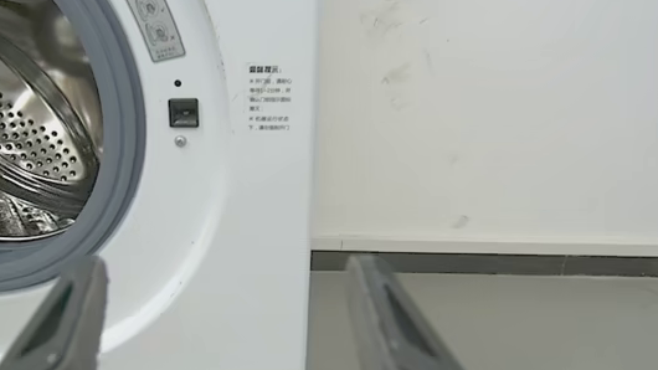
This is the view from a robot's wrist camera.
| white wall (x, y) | <544, 24> |
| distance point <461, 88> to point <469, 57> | 0.05 m. |
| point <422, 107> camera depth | 1.08 m. |
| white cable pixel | Not in the image. |
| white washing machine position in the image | <221, 173> |
